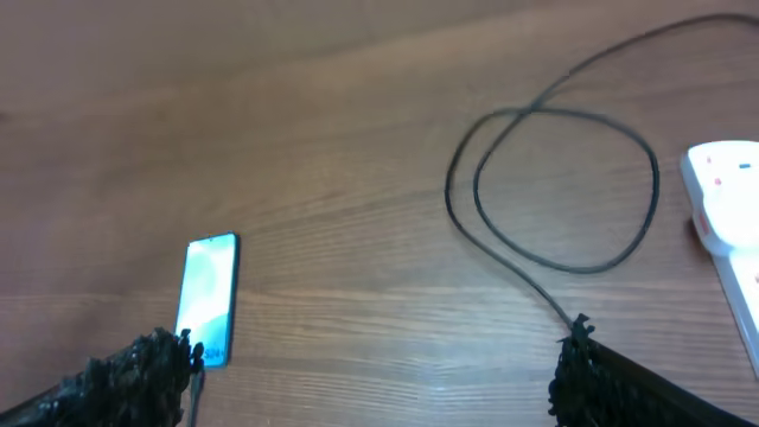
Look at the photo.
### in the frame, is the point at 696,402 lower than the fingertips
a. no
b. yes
b.

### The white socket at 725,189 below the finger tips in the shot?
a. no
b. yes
a.

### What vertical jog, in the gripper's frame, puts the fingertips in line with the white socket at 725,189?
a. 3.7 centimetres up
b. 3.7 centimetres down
b.

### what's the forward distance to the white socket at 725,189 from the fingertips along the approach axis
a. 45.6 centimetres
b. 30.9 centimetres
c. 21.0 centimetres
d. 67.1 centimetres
c.

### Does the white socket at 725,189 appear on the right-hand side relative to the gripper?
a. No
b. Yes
b.

